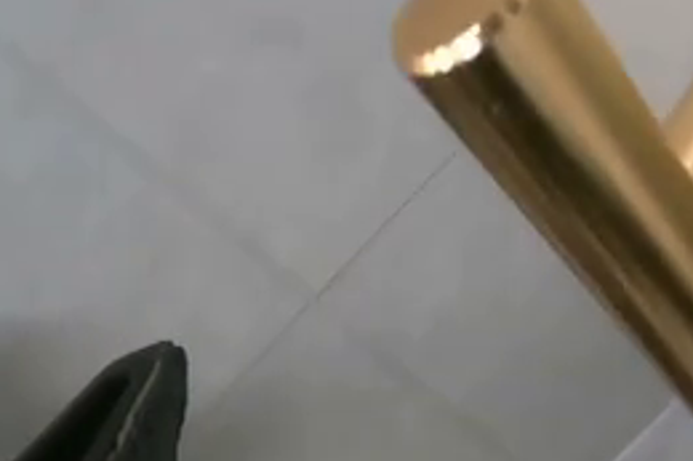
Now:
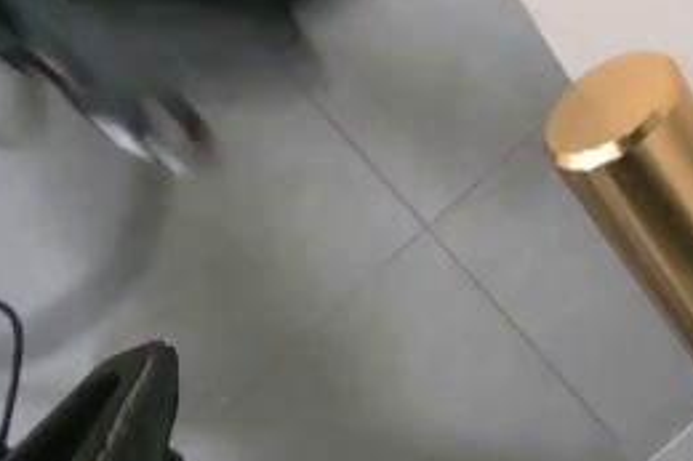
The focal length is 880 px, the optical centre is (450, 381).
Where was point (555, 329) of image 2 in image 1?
[461, 388]
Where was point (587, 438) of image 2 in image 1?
out of view
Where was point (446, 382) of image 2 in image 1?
[354, 451]
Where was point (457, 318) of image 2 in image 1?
[357, 387]
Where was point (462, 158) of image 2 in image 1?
[343, 229]
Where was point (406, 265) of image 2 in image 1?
[297, 340]
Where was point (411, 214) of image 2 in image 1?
[296, 289]
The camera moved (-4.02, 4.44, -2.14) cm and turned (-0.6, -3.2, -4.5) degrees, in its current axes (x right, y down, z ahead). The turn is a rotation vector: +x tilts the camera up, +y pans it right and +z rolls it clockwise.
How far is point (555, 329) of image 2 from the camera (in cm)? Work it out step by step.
In image 1: (461, 388)
Lens distortion: small
Without the rotation = (461, 388) rotated by (0.6, 3.2, 4.5) degrees = (510, 382)
Parallax in y = 382 - 329 = 53 px
Pixels from centre = 382 - 381 = 1 px
Depth = (focal length * move down - pixels from centre * move ahead) / parallax = (880 * 4.44 - 1 * (-2.14)) / 53 = (3907.2 - (-2.14)) / 53 = 3909.34 / 53 = 73.8 cm
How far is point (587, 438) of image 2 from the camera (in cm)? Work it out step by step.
In image 1: out of view, so can't triangulate
Estimated depth ≈ 84.0 cm
